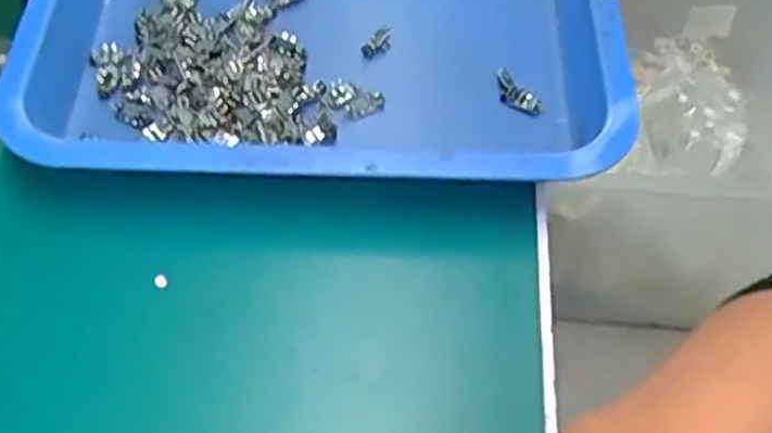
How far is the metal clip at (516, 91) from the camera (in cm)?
45.7
